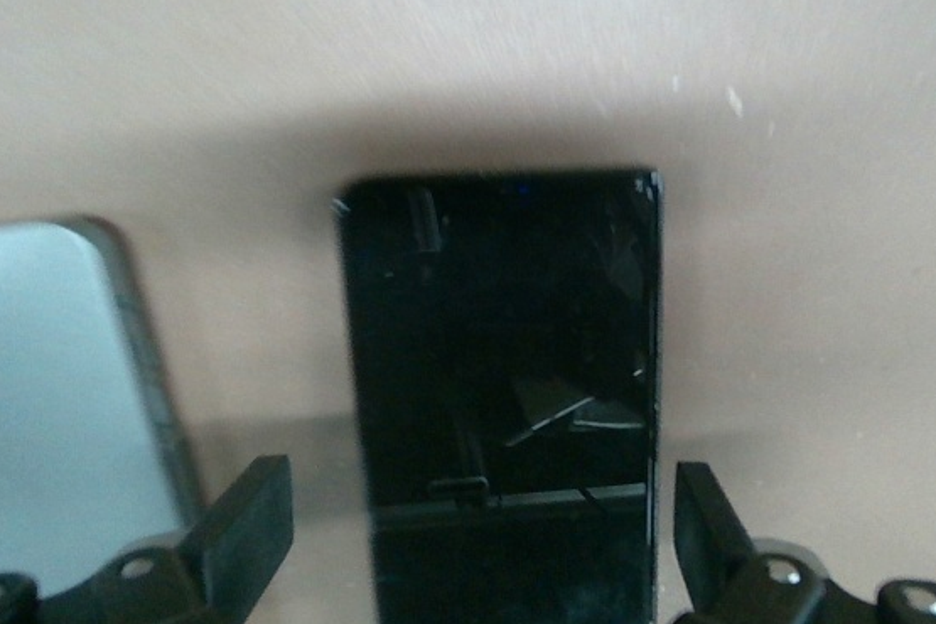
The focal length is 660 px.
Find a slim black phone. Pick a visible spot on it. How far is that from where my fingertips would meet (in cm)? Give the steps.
Where the fingertips would meet: pixel (490, 476), depth ≈ 16.4 cm
Slim black phone: pixel (505, 290), depth ≈ 14.4 cm
Ahead = object depth − fingertip depth = 14.4 − 16.4 = -2.0 cm
Right of the fingertips ≈ 0.4 cm
Down from the fingertips ≈ -4.8 cm
Straight-line distance = √(ahead² + right² + down²) = √((-2.0)² + 0.4² + (-4.8)²) = 5.2 cm
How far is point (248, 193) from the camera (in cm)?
15.2
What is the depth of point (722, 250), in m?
0.155
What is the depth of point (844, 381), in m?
0.163
